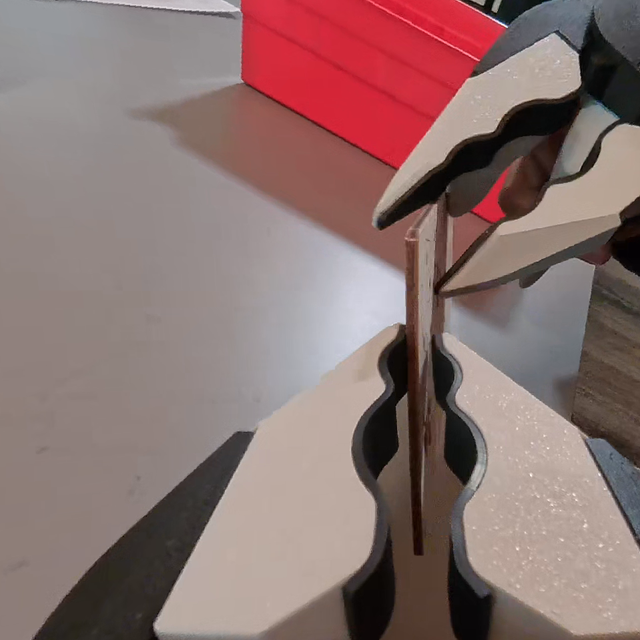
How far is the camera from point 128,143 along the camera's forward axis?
380 mm

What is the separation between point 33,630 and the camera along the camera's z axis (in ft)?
0.512

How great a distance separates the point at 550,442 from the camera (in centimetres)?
8.5

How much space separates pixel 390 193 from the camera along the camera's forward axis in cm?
17.8

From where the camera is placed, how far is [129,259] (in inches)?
11.50

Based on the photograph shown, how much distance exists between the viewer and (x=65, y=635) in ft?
0.221

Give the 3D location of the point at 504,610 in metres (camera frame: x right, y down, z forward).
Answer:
(0.024, 0.037, 0.061)

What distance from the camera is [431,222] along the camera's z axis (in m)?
0.140

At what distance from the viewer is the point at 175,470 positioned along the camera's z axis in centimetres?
20.3

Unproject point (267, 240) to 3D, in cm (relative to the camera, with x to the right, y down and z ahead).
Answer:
(-2.4, -4.4, 33.5)

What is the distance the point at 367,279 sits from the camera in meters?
0.330

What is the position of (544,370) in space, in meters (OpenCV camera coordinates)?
(0.138, 0.030, 0.301)
